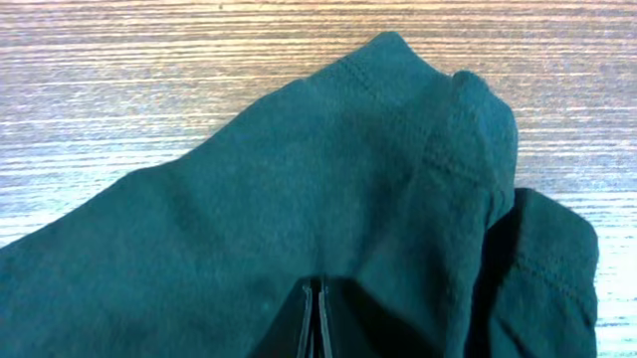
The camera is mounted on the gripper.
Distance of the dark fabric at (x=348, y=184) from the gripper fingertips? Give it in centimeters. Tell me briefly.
Close to 3.8 centimeters.

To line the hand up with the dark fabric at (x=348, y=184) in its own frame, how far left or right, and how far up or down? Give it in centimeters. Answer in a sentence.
It's 1.1 centimeters to the right and 2.1 centimeters up in the gripper's frame.

